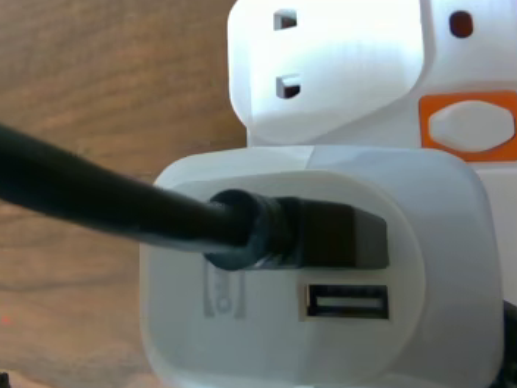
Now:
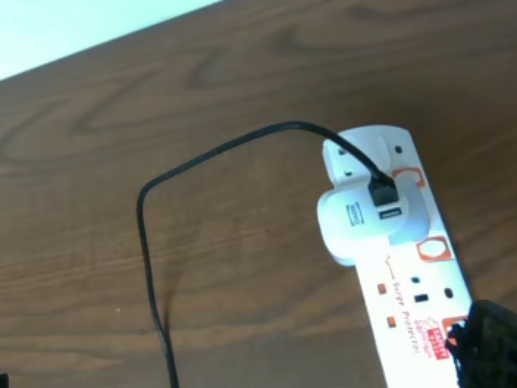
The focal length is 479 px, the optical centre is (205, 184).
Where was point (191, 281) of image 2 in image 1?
out of view
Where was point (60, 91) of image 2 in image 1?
out of view
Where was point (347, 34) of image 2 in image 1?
out of view
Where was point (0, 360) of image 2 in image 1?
out of view
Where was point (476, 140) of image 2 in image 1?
out of view
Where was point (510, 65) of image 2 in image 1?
out of view
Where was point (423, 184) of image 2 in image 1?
out of view
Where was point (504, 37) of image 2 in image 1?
out of view
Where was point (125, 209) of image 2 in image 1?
out of view
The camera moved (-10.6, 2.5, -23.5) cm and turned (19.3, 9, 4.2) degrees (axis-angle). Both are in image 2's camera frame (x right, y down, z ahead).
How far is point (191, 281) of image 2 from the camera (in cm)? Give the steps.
Match in image 1: out of view, so can't triangulate
Estimated depth ≈ 39.5 cm
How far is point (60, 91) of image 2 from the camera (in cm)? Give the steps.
Match in image 1: out of view, so can't triangulate
Estimated depth ≈ 53.5 cm
